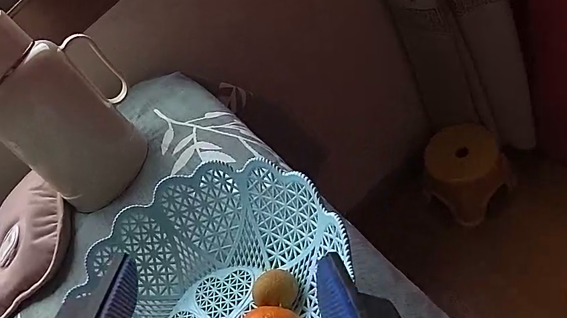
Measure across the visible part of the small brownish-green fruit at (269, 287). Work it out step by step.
True size ≈ 2.9 cm
Edge pixels: (252, 286), (299, 290)
Apparent size = √((299 − 252)² + (290 − 286)²) = 47 px
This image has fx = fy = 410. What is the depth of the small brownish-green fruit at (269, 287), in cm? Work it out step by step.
Distance from the camera = focal length × true size ÷ apparent size = 410 × 2.9 ÷ 47 = 25.3 cm
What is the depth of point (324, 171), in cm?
94.8
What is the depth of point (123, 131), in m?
0.462
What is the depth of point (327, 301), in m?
0.109
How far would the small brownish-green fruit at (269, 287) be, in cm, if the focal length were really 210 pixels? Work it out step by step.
Distance from the camera = focal length × true size ÷ apparent size = 210 × 2.9 ÷ 47 = 13.0 cm
